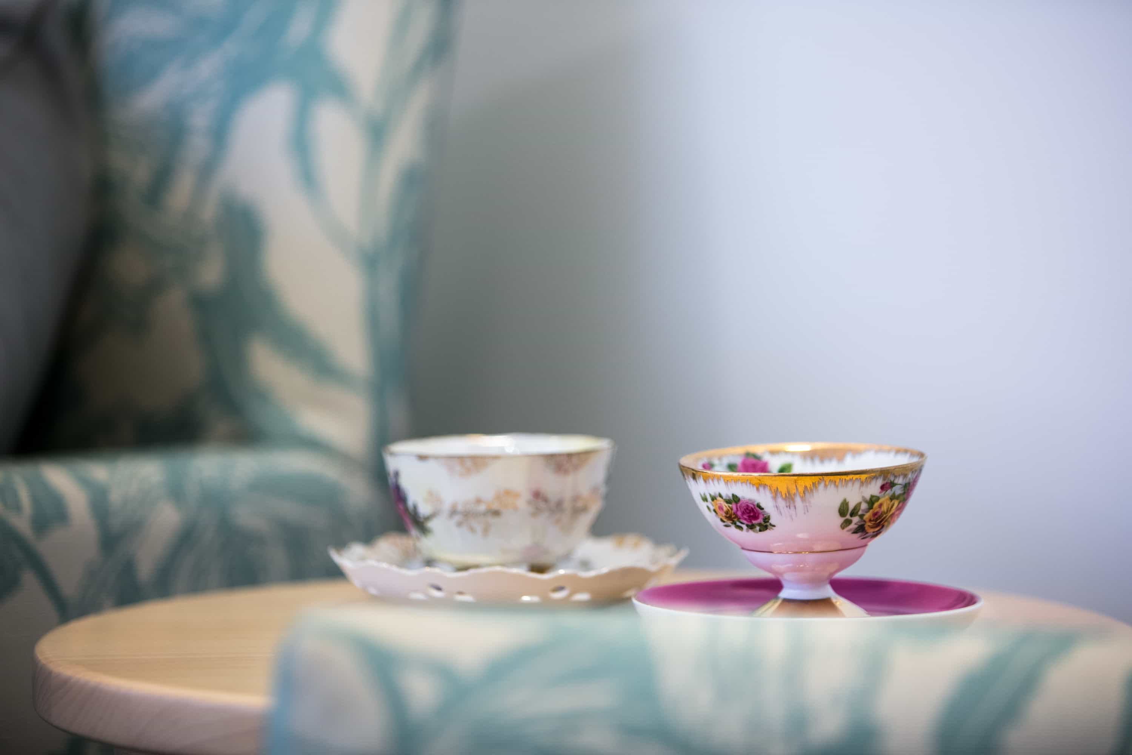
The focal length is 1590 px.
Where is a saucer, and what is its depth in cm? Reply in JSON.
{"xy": [513, 580], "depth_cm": 68.7}
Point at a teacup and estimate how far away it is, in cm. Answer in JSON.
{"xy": [803, 508], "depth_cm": 60.1}
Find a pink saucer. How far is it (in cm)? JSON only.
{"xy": [847, 587], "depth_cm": 68.1}
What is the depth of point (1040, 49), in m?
0.930
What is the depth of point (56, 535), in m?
0.883
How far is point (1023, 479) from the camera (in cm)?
93.1
